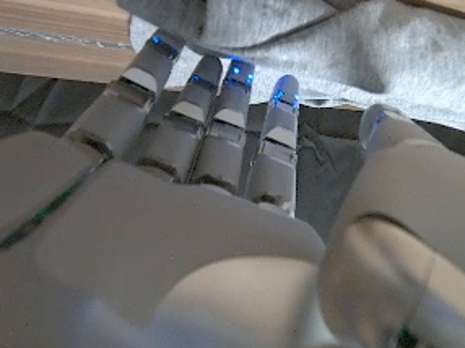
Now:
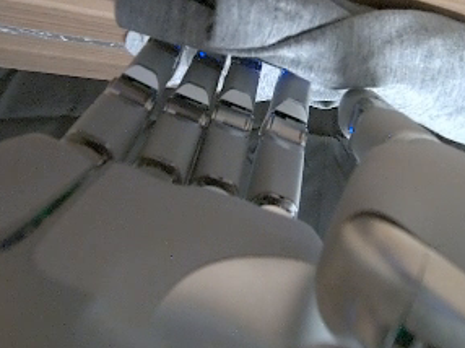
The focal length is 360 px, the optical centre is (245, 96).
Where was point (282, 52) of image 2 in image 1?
moved
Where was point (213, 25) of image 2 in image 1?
moved
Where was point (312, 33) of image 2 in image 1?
moved
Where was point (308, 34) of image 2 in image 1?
moved
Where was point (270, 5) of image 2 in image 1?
moved
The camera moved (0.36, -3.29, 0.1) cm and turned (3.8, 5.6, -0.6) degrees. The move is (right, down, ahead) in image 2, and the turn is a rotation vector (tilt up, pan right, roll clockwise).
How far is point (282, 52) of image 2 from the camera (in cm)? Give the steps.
Match in image 1: it moved, so can't triangulate
Estimated depth ≈ 11.6 cm
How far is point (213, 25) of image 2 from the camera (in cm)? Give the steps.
Match in image 1: it moved, so can't triangulate
Estimated depth ≈ 10.9 cm
